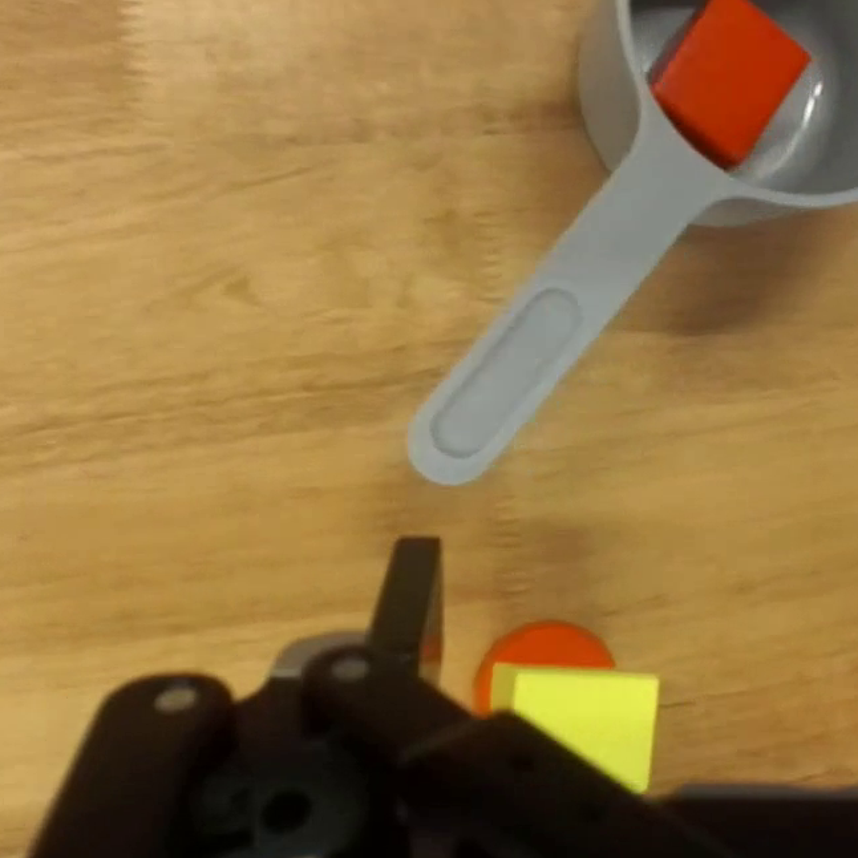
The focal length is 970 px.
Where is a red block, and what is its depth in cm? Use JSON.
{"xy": [731, 75], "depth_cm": 22.5}
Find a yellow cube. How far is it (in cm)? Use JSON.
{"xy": [587, 720], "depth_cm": 22.2}
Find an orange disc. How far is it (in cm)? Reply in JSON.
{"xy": [553, 640], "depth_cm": 25.1}
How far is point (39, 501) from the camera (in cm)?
23.4
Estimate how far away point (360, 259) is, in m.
0.247
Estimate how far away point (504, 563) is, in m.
0.257
